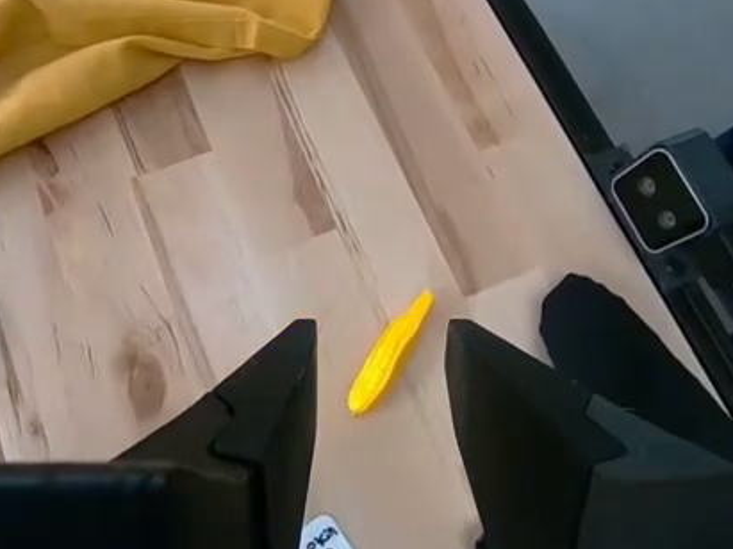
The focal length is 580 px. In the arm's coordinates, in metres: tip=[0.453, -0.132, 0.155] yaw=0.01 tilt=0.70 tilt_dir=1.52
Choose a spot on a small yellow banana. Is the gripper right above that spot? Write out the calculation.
Small yellow banana: at (380, 368)
Going straight down, the gripper lands at: (346, 416)
Offset right in the picture ≈ 0.014 m
Offset up in the picture ≈ 0.020 m
Picture right, in the arm's axes = (cos(yaw), sin(yaw)) = (cos(0.01), sin(0.01)) = (1.000, 0.010)
Picture up, in the arm's axes = (-sin(yaw), cos(yaw)) = (-0.010, 1.000)
Move = offset right · picture right + offset up · picture up = 0.014 · (1.000, 0.010) + 0.020 · (-0.010, 1.000) = (0.014, 0.020) m
New position = tip + move = (0.453, -0.132) + (0.014, 0.020) = (0.467, -0.112) m
Length of the move = √(0.014² + 0.020²) = 0.024 m
Lined up (within 0.02 m)? 0.024 ≥ 0.02, so no
